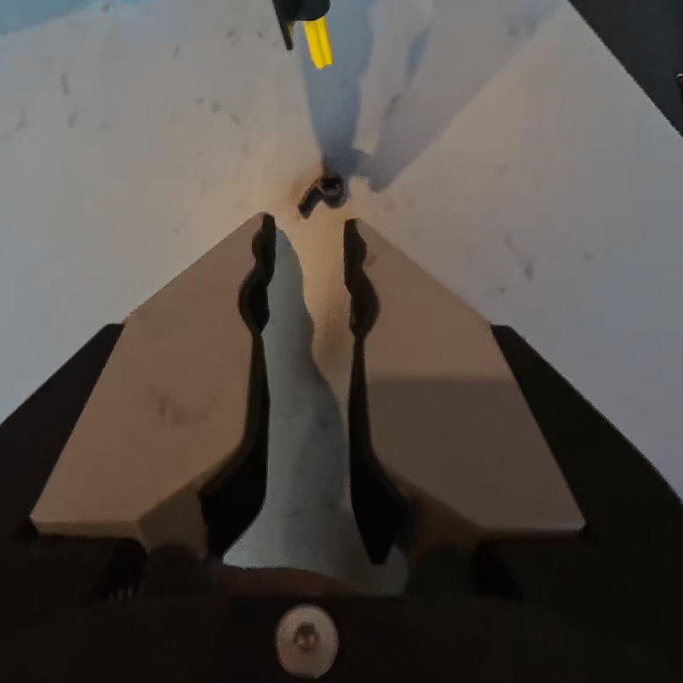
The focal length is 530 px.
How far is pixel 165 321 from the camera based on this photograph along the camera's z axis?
9.4 cm

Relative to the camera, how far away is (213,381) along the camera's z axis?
0.274ft

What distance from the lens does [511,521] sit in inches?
2.72

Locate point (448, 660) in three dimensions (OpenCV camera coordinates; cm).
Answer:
(0.9, 2.8, 5.4)

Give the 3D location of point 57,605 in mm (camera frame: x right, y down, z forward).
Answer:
(-30, 27, 59)

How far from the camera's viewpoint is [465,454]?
0.076 meters

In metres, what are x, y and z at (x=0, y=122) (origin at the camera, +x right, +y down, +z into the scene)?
(-0.112, -0.072, 0.157)

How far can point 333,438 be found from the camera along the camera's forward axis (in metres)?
0.158

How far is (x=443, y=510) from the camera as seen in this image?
0.070 metres

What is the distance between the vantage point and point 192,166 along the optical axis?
0.516ft

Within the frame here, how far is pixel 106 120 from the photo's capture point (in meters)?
0.157

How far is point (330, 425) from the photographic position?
0.517ft
